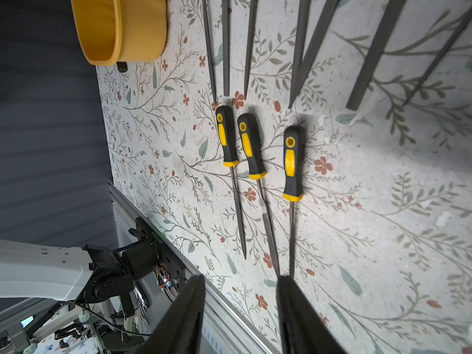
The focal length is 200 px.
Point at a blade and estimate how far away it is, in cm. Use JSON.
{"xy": [236, 192], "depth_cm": 23.5}
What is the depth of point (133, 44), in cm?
23.6
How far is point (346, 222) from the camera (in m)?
0.163
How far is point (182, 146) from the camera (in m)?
0.298
